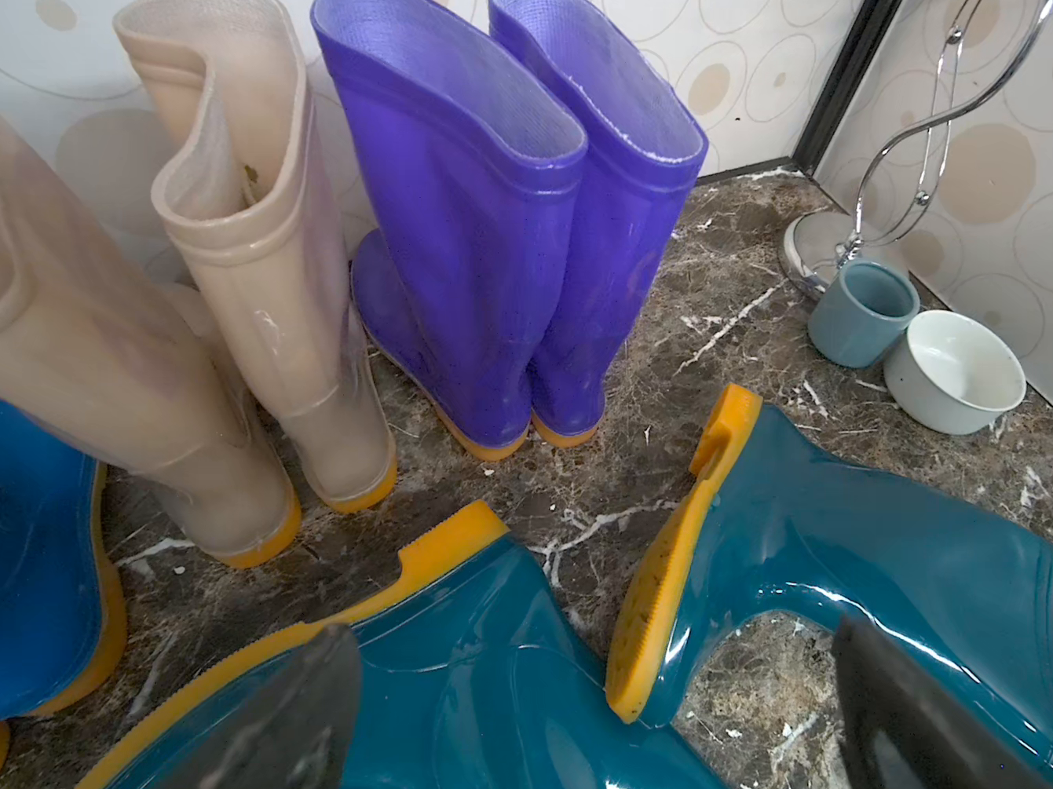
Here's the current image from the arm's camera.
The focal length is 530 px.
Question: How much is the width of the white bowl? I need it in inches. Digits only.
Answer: 4.6

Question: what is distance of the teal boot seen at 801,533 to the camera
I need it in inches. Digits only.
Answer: 14.2

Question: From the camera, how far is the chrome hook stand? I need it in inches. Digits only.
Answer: 24.2

